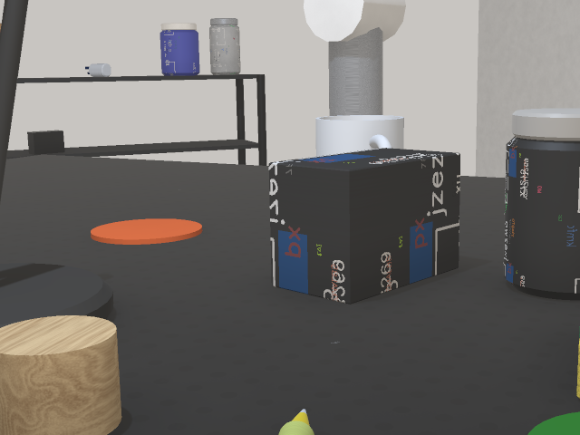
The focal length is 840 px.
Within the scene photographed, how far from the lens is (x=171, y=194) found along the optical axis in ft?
3.02

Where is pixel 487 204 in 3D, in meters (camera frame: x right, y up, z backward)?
(0.192, 0.013, -0.816)

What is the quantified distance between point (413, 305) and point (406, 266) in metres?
0.04

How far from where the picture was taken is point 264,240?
2.188 feet

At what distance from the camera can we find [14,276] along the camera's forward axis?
49.2 cm

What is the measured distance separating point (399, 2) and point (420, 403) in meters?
0.60

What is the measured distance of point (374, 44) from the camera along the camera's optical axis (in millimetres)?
848

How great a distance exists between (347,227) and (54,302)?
163 mm

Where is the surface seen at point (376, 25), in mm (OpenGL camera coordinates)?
(87, 192, -844)

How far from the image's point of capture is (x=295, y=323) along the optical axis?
0.45 meters

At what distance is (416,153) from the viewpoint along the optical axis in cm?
54.9

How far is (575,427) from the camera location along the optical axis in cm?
27.0

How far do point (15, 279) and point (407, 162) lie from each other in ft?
0.78

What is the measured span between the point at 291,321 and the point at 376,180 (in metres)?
0.10

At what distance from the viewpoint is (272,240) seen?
0.52m

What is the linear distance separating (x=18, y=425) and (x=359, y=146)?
1.388 feet

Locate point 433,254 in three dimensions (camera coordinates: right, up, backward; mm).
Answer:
(92, -24, -539)

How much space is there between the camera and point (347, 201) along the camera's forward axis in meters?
0.47
